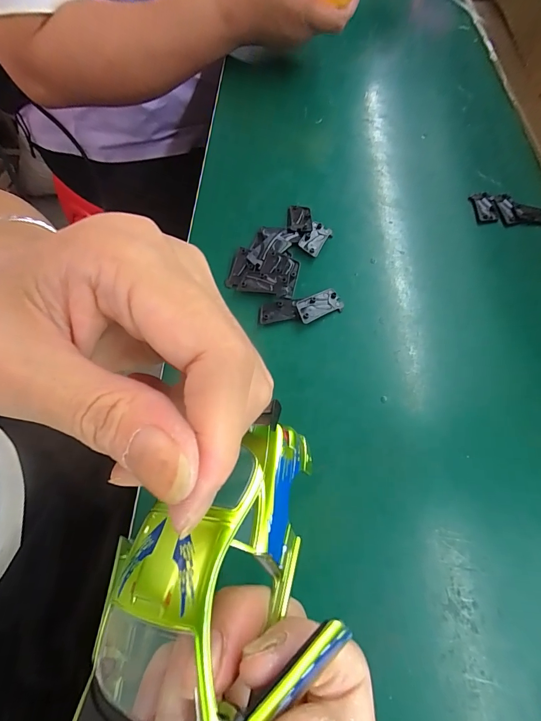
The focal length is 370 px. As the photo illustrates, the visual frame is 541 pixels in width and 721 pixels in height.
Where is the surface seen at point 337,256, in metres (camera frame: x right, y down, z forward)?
(0.050, -0.077, 0.273)

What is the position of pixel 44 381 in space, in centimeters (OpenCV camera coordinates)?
(-5.5, 0.5, 8.9)

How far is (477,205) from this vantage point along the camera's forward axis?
11.53 inches

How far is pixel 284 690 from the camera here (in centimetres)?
9.0

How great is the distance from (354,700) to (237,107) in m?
0.59

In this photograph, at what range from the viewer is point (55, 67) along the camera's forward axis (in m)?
0.36

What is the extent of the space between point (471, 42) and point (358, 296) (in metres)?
0.41

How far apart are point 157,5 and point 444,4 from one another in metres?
0.38

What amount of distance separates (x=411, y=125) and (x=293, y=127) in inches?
8.34

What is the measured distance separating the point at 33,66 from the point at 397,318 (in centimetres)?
43.6

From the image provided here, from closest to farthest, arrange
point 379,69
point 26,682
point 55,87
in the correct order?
1. point 26,682
2. point 55,87
3. point 379,69

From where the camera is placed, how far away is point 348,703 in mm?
106

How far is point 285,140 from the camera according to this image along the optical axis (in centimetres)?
52.7

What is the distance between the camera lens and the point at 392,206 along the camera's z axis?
29.7 centimetres

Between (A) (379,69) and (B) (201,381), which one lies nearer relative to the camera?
(B) (201,381)

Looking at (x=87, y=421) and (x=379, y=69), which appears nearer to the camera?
(x=87, y=421)

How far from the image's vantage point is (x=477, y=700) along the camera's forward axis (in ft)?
0.51

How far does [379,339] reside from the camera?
9.47 inches

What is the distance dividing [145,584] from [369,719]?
0.08 meters

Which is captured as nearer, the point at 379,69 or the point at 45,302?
the point at 45,302

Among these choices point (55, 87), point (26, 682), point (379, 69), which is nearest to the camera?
point (26, 682)

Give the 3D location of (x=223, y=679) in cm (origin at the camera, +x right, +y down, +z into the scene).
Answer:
(-1.2, 8.3, 9.6)

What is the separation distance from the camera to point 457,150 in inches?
13.00
